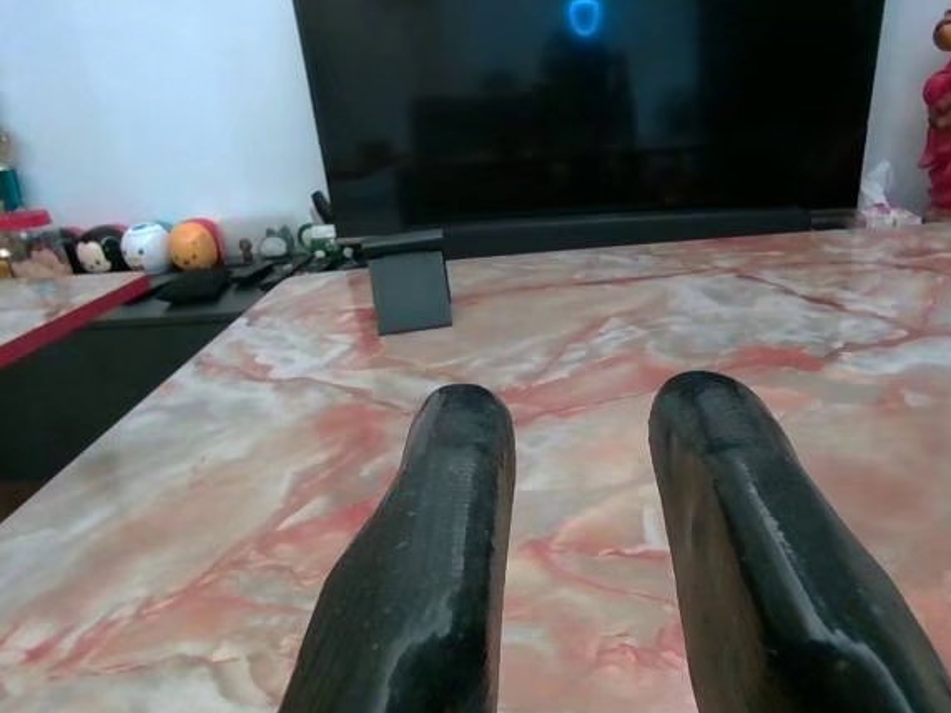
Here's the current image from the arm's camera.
Before I pick it up, is the small black stand wider than 4 centimeters? (Y/N)
=> Y
For this image, determine the depth of the small black stand. (Unit: centimeters)
=> about 58.7 centimeters
